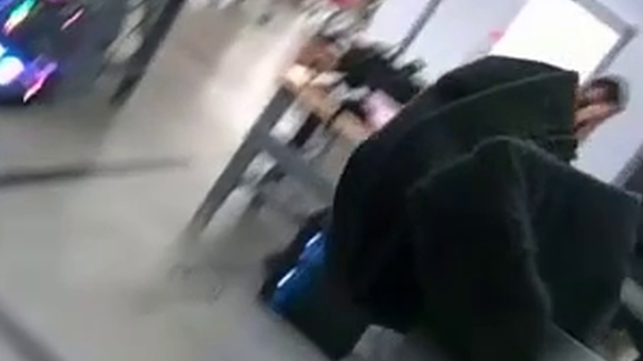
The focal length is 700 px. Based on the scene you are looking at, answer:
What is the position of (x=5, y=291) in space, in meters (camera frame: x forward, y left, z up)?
(2.282, 0.982, -0.351)

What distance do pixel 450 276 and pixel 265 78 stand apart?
4463 mm

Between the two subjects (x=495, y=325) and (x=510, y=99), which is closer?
(x=495, y=325)

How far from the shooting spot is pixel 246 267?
3.28 m

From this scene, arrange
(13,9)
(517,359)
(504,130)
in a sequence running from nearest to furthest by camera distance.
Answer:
(517,359), (504,130), (13,9)

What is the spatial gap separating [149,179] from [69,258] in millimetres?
910

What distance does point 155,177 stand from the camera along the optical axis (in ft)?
11.51

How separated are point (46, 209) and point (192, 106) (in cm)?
182.2

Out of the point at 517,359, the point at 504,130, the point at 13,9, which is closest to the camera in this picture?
the point at 517,359

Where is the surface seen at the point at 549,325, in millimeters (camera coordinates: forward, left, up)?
(85, -29, -18)

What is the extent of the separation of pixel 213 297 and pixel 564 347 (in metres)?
2.91

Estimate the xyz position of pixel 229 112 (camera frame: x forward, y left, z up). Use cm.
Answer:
(474.9, 59.4, 44.2)

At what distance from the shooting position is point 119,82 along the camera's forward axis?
3.85 meters

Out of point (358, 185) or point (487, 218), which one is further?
point (358, 185)

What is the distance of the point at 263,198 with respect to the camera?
3.64 meters

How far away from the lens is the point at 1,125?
3088mm

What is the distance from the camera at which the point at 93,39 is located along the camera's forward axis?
3406 millimetres

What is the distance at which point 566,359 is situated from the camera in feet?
0.25

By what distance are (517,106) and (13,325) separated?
2320 millimetres

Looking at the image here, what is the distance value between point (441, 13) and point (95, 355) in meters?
2.42

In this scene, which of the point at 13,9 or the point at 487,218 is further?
the point at 13,9

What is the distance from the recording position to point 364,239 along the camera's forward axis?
0.11 meters

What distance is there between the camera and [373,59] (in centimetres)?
341.4
